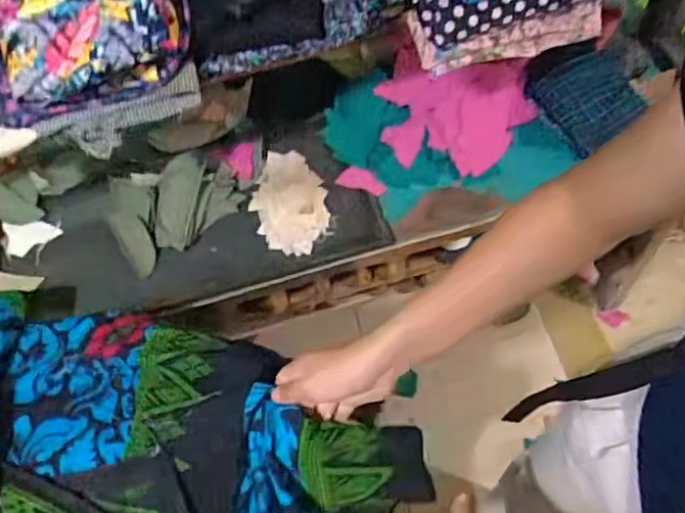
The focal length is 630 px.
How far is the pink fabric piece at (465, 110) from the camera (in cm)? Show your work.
Opposite edges: (375, 93), (525, 93)
True span ≈ 21.3 cm
Span in pixels = 525 − 375 = 150 px
Depth = focal length × true span / span in pixels = 630 × 21.3 / 150 = 89.5 cm
